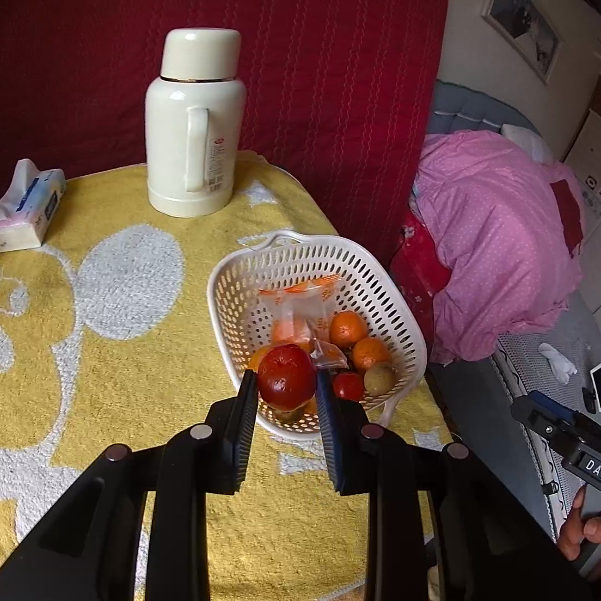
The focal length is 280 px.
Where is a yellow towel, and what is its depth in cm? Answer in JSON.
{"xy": [76, 345], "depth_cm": 22.4}
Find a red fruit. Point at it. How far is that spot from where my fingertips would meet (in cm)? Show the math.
Where the fingertips would meet: pixel (285, 378), depth ≈ 13.1 cm
Red fruit: pixel (287, 380), depth ≈ 11.1 cm
Forward = object depth − fingertip depth = 11.1 − 13.1 = -2.0 cm
Right of the fingertips ≈ 0.1 cm
Down from the fingertips ≈ -0.4 cm
Straight-line distance = √(forward² + right² + down²) = √((-2.0)² + 0.1² + (-0.4)²) = 2.0 cm
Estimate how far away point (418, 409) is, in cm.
27.4
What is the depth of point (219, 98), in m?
0.237
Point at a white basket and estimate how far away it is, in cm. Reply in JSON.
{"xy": [274, 264], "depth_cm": 26.5}
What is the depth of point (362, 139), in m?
0.832
